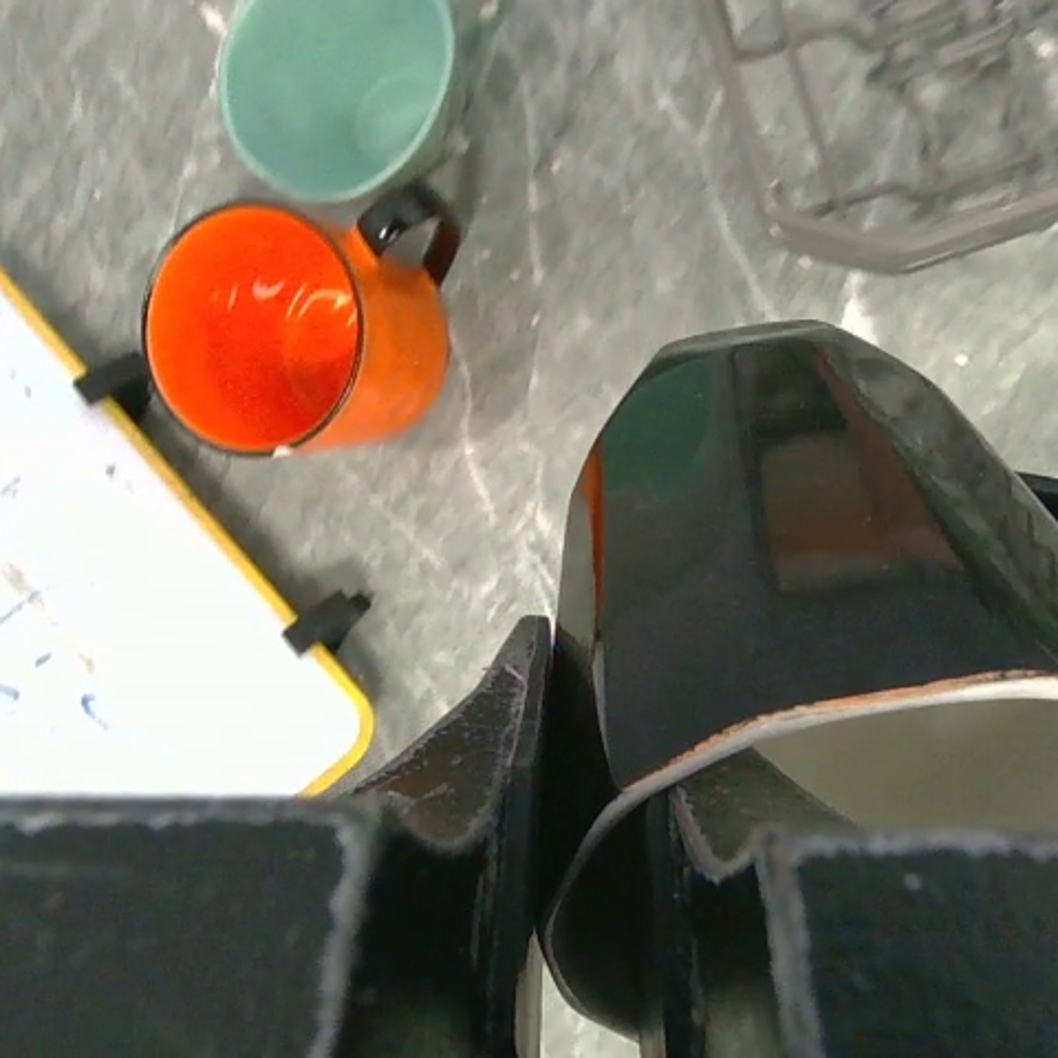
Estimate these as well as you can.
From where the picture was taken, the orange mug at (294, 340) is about 37.8 centimetres away.
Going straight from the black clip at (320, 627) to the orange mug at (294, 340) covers 12.6 centimetres.
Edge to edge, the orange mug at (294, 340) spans 11.1 centimetres.
